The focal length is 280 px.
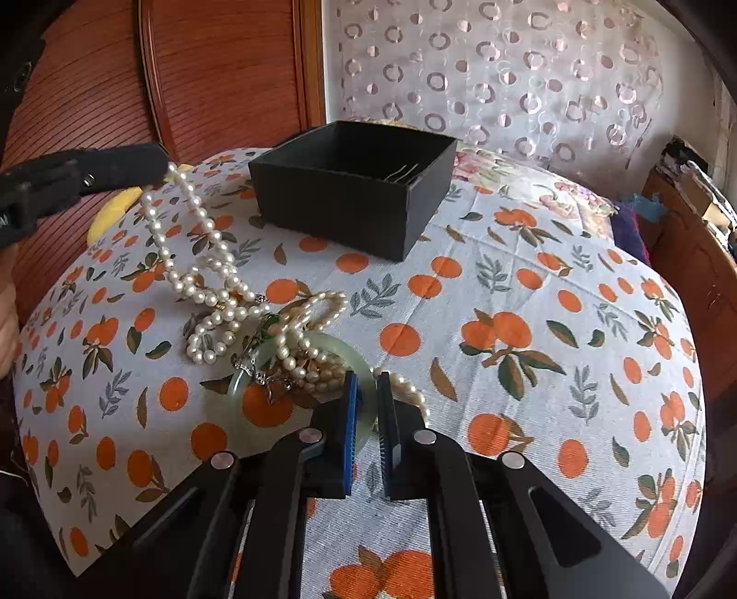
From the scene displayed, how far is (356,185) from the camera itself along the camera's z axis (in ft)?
0.51

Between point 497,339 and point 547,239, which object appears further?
point 547,239

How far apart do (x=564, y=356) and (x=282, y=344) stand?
15.9cm

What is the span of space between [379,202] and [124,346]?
0.20 metres

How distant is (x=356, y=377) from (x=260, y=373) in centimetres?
5.2

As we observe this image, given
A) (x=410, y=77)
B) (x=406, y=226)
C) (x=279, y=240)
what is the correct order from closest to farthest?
(x=406, y=226)
(x=279, y=240)
(x=410, y=77)

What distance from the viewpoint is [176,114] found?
0.58 meters

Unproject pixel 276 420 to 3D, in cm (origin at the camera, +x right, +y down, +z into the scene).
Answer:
(-4.2, 5.2, 12.2)

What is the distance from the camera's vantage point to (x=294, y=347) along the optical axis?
0.13 meters

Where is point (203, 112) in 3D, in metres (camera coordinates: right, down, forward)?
(-0.556, -0.675, 0.670)

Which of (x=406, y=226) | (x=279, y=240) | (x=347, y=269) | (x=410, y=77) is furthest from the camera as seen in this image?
(x=410, y=77)

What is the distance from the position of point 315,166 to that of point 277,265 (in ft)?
0.40

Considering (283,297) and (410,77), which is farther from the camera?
(410,77)

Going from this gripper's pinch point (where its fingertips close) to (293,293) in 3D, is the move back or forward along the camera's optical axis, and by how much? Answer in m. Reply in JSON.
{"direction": "forward", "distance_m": 0.042}

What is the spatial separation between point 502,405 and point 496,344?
0.04 m

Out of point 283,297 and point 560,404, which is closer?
point 560,404

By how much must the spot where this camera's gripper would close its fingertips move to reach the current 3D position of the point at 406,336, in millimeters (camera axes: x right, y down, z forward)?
(20, -23, 22)

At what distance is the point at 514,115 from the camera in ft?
4.46

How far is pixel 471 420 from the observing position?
0.12m

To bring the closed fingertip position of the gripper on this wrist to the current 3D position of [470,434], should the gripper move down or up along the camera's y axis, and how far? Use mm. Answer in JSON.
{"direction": "down", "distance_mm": 20}

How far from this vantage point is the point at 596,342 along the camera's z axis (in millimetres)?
143

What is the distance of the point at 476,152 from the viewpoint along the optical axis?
1.03 meters

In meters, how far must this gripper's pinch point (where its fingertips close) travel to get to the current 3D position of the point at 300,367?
0.03

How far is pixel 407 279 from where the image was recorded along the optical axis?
177 millimetres

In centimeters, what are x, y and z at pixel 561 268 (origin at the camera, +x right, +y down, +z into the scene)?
(15.6, -3.4, 18.7)

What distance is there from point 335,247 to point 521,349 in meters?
0.14

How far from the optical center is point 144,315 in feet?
0.53
